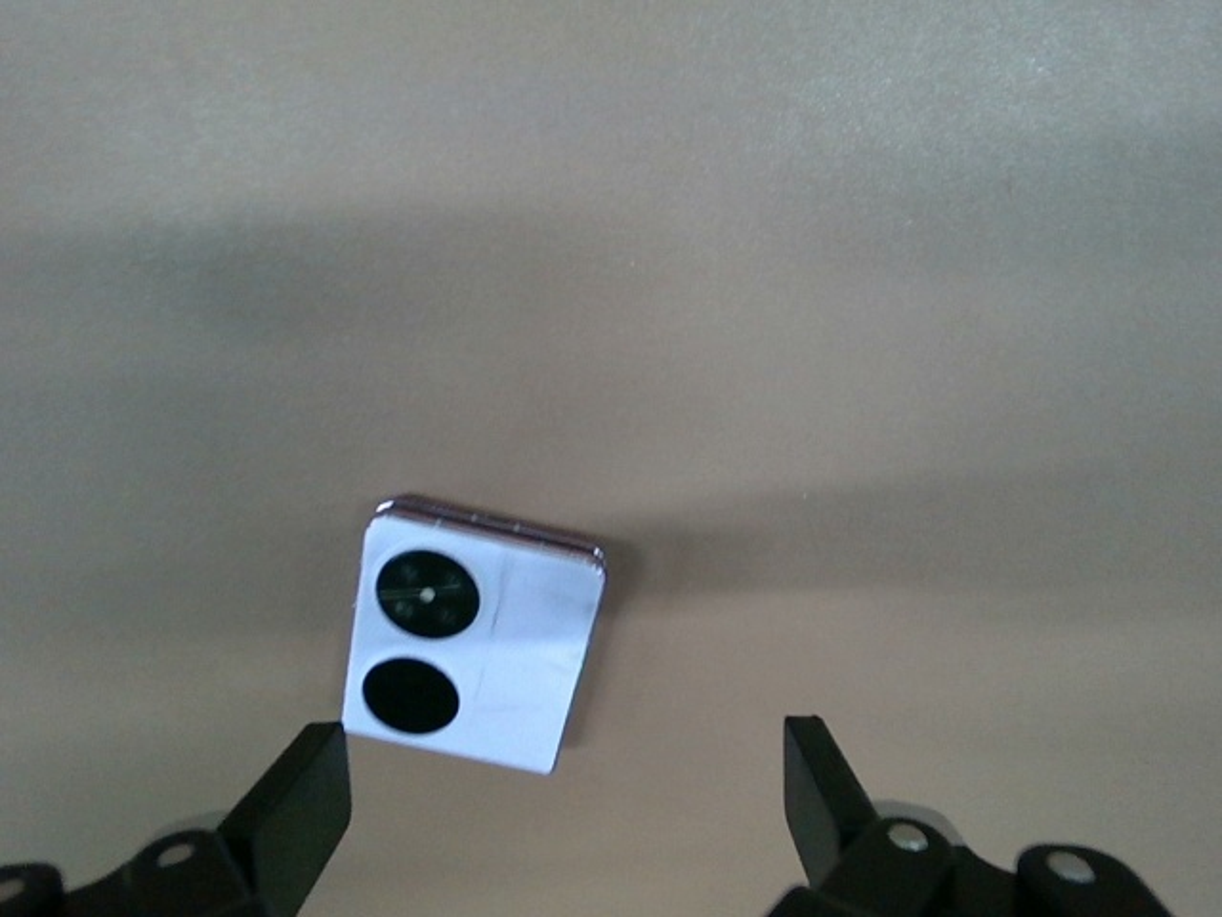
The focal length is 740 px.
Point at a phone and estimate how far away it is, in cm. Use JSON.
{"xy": [478, 602], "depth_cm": 22.3}
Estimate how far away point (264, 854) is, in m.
0.114
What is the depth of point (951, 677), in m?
0.249
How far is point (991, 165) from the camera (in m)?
0.191
